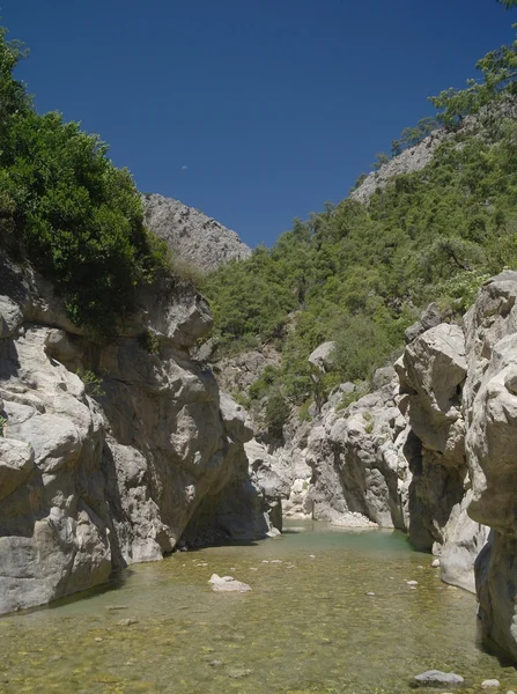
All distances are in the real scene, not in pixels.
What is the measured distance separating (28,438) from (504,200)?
127 feet

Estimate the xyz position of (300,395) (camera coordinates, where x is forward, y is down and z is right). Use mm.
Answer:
(61344, 4763, 4132)

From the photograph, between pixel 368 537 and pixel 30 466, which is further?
pixel 368 537

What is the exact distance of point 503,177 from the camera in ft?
79.9

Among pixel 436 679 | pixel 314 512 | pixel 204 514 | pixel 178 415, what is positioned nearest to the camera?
pixel 436 679

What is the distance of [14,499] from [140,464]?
7291 mm

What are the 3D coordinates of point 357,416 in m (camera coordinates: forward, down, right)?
(36.12, 4.09, 5.81)

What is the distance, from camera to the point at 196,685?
24.6 feet

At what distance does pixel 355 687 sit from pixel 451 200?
60842mm

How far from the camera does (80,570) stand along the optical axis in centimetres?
1264

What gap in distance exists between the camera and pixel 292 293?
75.9 meters

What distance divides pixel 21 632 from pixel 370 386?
117ft

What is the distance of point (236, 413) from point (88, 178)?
1085 centimetres

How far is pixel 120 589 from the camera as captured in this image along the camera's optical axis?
528 inches

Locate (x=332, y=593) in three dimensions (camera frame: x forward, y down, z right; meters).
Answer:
(13.05, 5.21, 1.56)

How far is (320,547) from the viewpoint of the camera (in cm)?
2241

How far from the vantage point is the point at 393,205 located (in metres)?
75.6

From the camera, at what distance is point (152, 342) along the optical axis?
806 inches

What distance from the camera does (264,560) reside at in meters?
18.5

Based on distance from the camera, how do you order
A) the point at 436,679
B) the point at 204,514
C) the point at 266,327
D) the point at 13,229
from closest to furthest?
the point at 436,679, the point at 13,229, the point at 204,514, the point at 266,327

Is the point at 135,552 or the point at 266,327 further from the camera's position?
the point at 266,327

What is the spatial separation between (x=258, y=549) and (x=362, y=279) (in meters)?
45.2

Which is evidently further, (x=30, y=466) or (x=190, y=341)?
(x=190, y=341)
